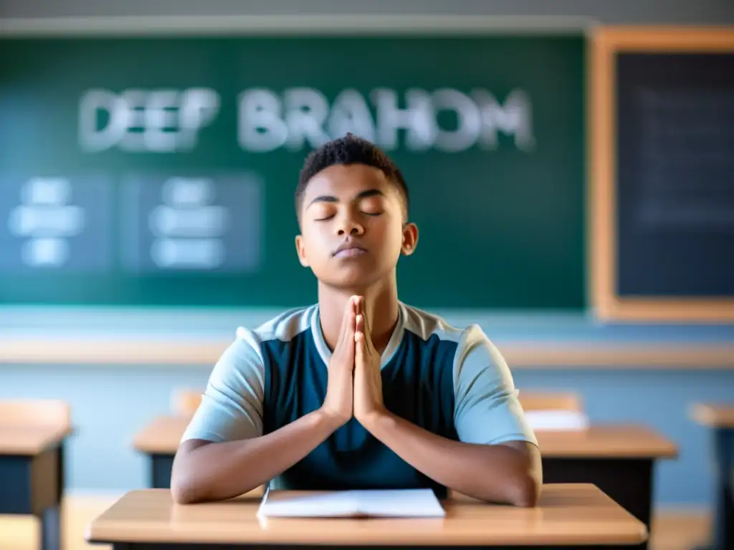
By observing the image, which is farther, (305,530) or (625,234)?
(625,234)

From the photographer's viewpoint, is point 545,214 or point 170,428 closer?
point 170,428

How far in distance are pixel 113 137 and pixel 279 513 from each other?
3039 millimetres

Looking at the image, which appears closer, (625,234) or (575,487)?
(575,487)

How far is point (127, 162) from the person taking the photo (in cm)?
393

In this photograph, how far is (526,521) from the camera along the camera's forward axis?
1271 mm

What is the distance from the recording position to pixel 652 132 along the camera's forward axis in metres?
3.88

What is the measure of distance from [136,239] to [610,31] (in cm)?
246

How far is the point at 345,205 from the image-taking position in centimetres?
140

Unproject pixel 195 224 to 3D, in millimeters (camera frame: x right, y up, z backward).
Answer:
(-825, 243, -3926)

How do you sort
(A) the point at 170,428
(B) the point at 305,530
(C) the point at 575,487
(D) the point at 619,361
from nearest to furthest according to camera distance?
(B) the point at 305,530
(C) the point at 575,487
(A) the point at 170,428
(D) the point at 619,361

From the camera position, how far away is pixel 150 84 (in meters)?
3.92

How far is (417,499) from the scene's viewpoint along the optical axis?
136cm

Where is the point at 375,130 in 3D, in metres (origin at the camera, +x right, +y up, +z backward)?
(0.04, 0.70, -3.94)

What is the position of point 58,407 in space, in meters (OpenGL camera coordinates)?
(-1.10, -0.47, -2.91)

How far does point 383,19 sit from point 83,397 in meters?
2.33

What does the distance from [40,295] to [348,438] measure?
2.95 meters

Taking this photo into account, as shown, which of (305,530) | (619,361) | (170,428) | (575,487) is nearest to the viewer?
(305,530)

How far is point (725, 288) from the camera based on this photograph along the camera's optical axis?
3885 mm

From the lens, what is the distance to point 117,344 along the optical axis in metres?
3.89

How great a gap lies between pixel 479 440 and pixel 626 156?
2833 millimetres

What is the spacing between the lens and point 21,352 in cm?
388

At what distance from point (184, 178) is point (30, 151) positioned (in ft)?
2.49
